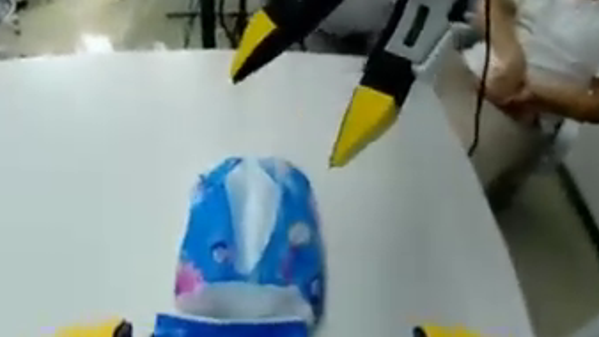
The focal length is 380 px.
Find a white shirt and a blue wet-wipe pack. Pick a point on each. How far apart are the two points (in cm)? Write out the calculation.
White shirt: pixel (575, 38), depth ≈ 73.1 cm
Blue wet-wipe pack: pixel (250, 256), depth ≈ 24.5 cm
Difference in the image plane ≈ 91.1 cm
Depth difference = 73.1 − 24.5 = 48.6 cm
Distance = √(difference in the image plane² + depth difference²) = √(91.1² + 48.6²) = 103.3 cm
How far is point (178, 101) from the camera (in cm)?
47.2
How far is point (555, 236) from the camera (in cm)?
123.6
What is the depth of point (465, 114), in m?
0.83
